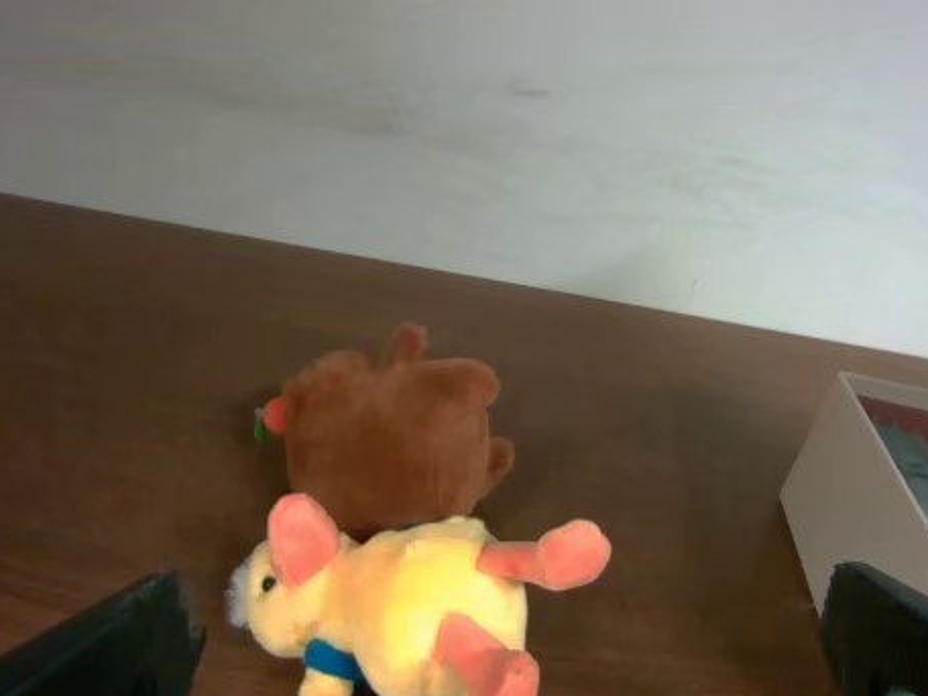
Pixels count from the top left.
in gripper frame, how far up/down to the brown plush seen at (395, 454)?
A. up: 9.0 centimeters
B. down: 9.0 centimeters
B
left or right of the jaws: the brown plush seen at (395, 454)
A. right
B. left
B
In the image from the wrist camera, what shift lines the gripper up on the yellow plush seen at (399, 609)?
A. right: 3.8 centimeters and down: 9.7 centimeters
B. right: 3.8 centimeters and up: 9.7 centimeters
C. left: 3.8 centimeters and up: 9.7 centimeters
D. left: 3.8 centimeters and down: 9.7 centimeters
D
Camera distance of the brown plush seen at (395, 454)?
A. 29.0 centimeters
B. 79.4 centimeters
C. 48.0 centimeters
A
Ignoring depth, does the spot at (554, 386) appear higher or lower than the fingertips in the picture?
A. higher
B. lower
A
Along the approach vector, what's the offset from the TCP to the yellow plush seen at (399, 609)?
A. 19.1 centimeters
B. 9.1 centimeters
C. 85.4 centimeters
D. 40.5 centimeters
B
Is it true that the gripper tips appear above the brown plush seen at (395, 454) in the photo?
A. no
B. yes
A
